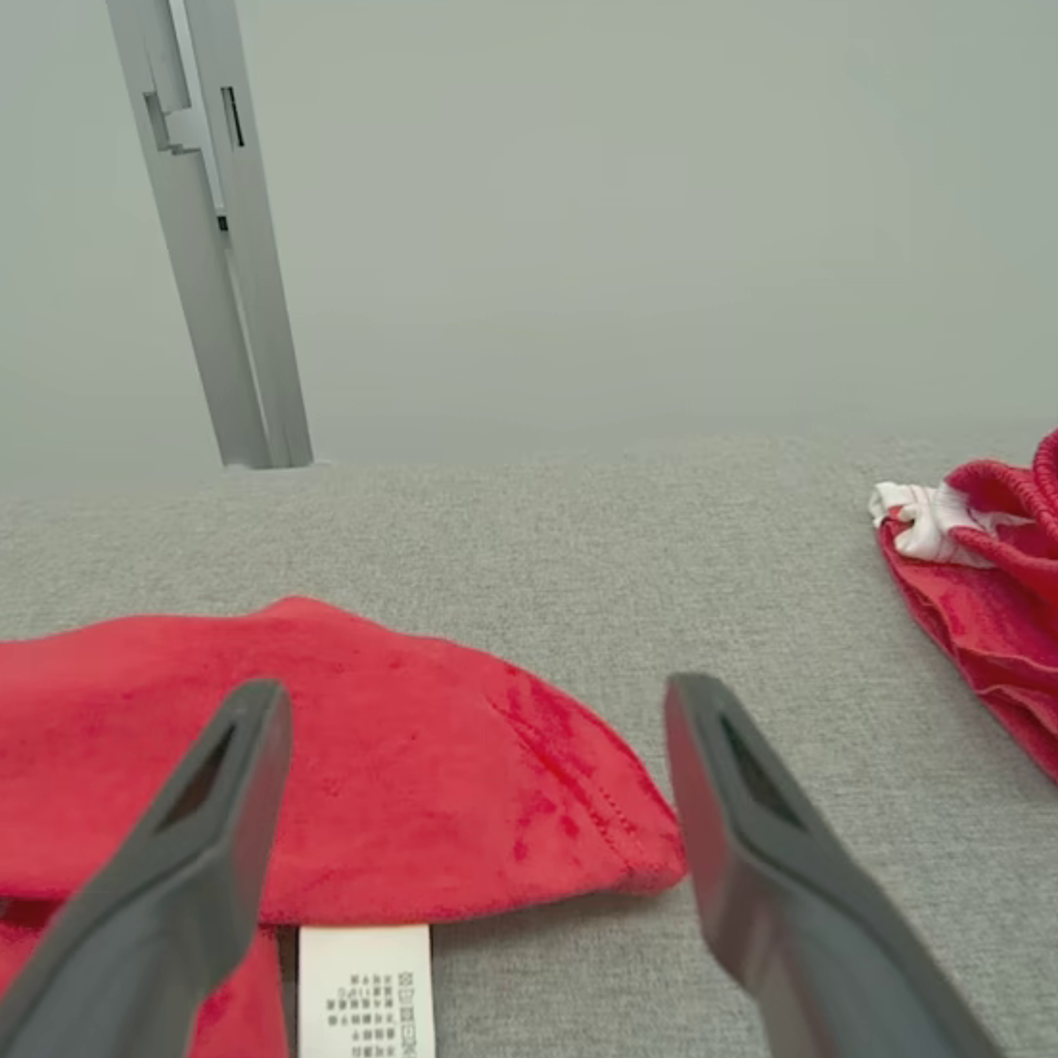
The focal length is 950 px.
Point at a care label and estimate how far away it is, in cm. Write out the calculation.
Pixel: (361, 965)
Endpoints: (299, 1012), (432, 1012)
Apparent span = 432 - 299 = 133 px
Physical span ≈ 2.6 cm
Distance = focal length × physical span / apparent span = 950 × 2.6 / 133 = 18.6 cm
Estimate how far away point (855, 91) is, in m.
0.596
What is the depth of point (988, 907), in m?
0.203
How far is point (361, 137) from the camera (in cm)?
62.1
